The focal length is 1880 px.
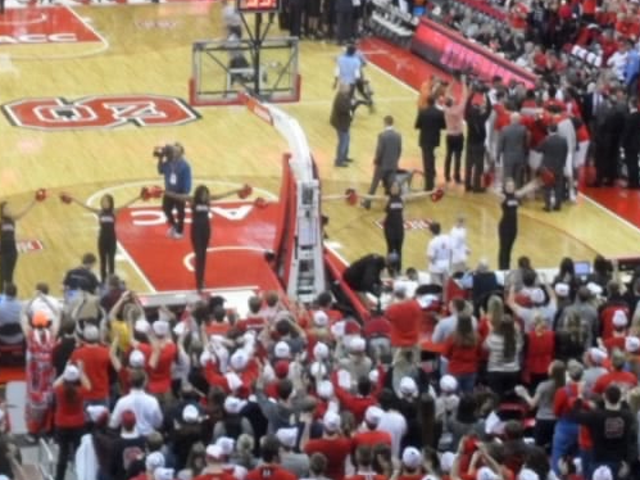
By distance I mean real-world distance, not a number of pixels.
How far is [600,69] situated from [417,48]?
6098 mm

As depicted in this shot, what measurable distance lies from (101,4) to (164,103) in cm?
846

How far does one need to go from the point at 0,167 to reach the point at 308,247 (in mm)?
7488

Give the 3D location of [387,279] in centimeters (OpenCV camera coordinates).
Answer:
(76, 44, 2115)

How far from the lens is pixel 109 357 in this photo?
53.8 ft

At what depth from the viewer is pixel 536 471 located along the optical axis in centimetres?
1365

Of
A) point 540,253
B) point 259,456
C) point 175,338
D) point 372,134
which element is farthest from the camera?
point 372,134

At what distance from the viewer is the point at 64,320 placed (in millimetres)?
16840

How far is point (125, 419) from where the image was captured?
14.5 metres

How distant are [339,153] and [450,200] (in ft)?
6.33

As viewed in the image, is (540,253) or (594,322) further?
(540,253)

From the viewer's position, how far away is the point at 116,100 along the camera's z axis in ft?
99.9

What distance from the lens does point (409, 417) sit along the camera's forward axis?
1515 centimetres

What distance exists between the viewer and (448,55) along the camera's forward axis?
32888 mm

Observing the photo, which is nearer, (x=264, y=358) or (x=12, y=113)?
(x=264, y=358)

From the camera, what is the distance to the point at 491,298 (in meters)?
17.3

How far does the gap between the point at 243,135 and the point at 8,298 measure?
10.0 m

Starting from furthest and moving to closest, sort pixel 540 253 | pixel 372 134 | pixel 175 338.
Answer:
pixel 372 134, pixel 540 253, pixel 175 338

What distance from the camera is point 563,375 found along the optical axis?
15677 millimetres

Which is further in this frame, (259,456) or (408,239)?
(408,239)

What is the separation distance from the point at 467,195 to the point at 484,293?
6920 millimetres

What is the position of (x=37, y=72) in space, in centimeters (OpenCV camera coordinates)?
(-487, -289, 3213)

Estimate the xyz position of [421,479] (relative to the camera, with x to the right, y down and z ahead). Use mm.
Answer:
(696, 1651, 13141)
